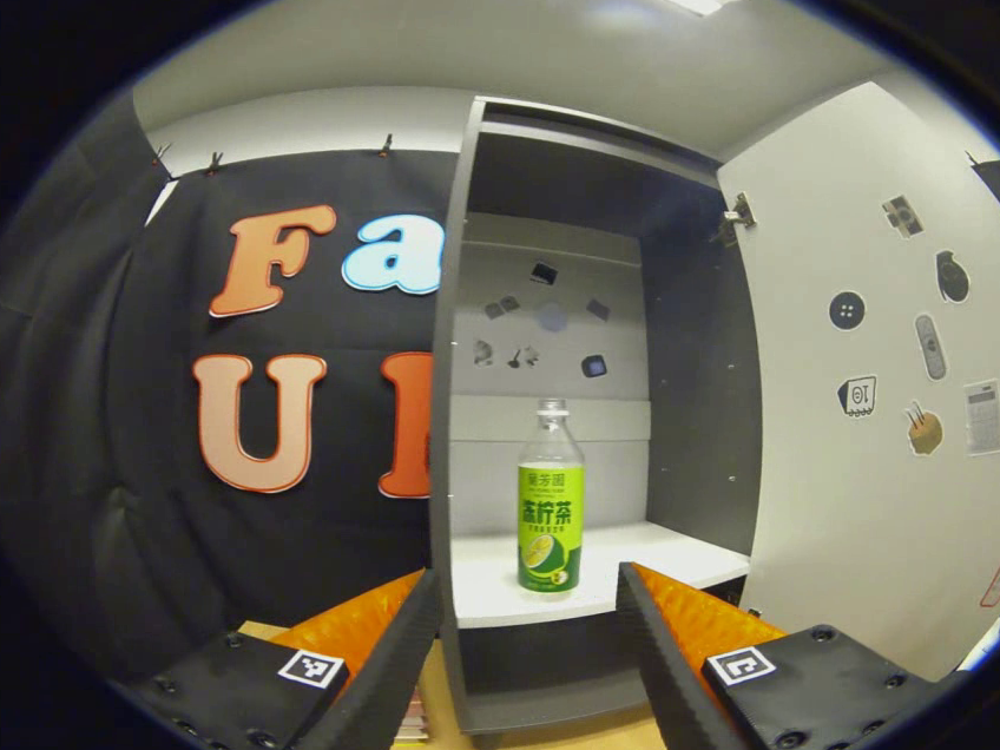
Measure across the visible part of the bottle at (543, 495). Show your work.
Physical size: about 5.6 cm
Edges: (519, 495), (583, 496)
Size in pixels = sqrt((583 - 519)^2 + (496 - 495)^2) = 64 px
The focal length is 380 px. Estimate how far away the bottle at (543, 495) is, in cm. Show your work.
Distance from the camera = focal length * physical size / size in pixels = 380 * 5.6 / 64 = 33.2 cm
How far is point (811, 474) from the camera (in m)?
0.285
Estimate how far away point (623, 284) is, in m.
0.670
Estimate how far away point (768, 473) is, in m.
0.348
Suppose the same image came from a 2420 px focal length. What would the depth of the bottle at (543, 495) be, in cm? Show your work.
Distance from the camera = focal length * physical size / size in pixels = 2420 * 5.6 / 64 = 211.8 cm
